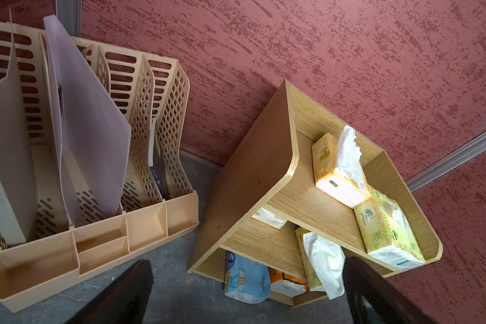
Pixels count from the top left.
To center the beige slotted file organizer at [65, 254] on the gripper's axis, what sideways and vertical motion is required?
It's 12.6 in left and 8.6 in down in the gripper's frame.
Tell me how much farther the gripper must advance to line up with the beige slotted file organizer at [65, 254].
It's 7.0 in.
